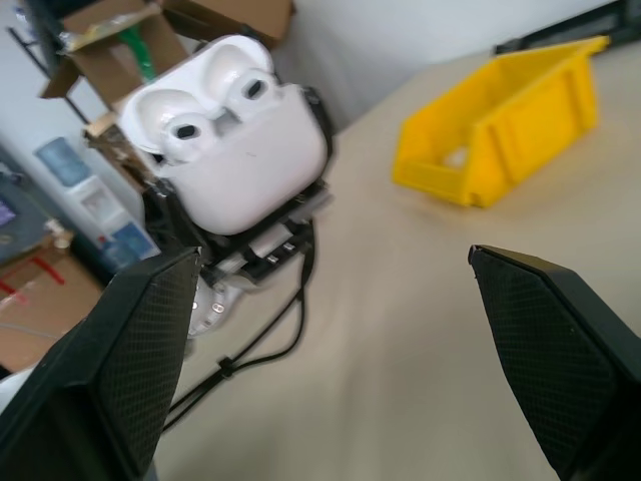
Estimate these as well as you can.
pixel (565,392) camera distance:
66 mm.
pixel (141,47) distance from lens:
932 mm.
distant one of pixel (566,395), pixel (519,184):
Pixel (519,184).
